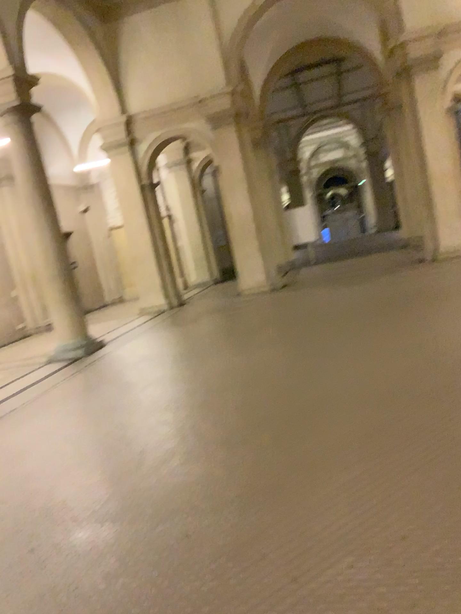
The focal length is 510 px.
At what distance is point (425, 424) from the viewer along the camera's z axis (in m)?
3.36

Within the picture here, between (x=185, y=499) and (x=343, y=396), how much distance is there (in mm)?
1712

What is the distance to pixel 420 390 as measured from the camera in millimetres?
3936

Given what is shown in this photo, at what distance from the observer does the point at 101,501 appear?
3225 mm

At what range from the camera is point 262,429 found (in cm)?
385

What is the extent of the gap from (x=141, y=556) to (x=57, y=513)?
0.92 meters

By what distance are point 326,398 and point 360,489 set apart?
4.89ft

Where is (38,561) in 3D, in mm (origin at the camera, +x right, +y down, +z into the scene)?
(-1008, 1379, 2697)

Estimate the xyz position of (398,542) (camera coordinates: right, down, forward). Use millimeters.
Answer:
(743, 1063, 2244)

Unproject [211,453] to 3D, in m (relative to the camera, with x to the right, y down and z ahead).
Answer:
(-0.13, 1.08, 3.61)

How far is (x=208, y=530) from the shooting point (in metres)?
2.64

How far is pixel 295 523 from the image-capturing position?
8.36 ft

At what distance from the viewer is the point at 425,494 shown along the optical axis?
8.46ft

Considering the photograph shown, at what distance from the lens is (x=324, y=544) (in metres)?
2.33

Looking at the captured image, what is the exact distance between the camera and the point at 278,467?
3.18 m
